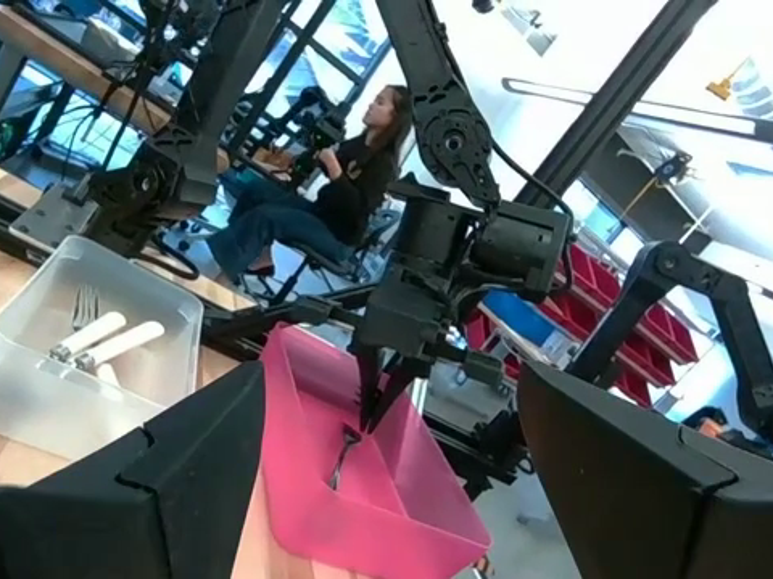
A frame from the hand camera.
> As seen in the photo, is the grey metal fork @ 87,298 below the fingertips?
no
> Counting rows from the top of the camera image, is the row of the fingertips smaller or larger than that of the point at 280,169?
larger
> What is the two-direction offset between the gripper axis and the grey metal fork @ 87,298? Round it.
23 centimeters to the left, 10 centimeters down
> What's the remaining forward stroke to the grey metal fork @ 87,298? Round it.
32 centimeters
